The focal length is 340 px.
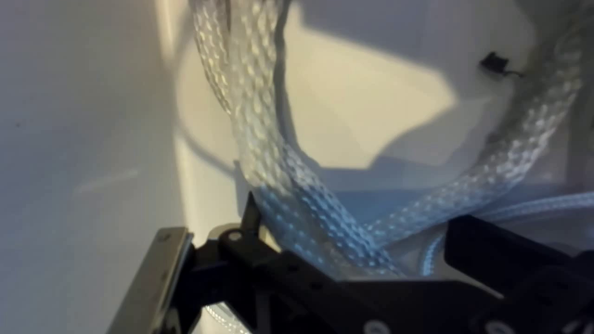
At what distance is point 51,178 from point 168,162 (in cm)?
5.3

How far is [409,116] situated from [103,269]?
152 mm

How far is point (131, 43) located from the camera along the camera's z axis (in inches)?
5.85

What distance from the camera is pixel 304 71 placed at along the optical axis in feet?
0.46

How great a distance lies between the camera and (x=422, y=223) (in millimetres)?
143

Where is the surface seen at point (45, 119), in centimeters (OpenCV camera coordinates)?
(-9.2, -1.7, 12.5)

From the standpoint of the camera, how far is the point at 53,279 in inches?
5.40

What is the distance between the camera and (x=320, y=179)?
0.507ft

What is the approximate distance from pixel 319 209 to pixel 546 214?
0.09 metres

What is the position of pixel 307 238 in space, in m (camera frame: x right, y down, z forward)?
(0.005, 0.031, 0.150)

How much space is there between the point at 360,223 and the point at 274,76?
76 millimetres

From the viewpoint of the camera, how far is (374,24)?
0.13m

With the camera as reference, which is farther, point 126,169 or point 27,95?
point 126,169

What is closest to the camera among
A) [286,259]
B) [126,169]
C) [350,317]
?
[350,317]

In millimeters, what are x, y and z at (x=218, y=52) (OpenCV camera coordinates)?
(-33, -49, 144)

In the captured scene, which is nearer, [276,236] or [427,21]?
[427,21]

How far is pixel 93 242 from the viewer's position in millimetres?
151

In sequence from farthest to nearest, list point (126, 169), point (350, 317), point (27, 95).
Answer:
point (126, 169) > point (27, 95) > point (350, 317)

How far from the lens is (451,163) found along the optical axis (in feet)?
0.45

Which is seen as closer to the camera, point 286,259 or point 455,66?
point 286,259

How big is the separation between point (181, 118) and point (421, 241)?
0.13m

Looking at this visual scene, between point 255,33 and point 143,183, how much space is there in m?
0.09

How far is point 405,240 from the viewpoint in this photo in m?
0.15
